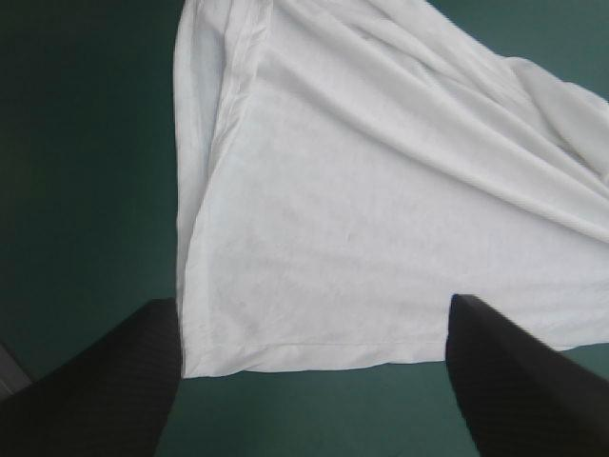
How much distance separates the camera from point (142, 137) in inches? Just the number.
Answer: 13.5
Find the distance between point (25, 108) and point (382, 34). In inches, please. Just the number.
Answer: 10.7
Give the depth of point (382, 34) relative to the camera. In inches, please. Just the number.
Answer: 14.9
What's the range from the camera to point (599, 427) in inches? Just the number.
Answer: 2.5
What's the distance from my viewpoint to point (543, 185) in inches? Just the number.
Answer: 14.7
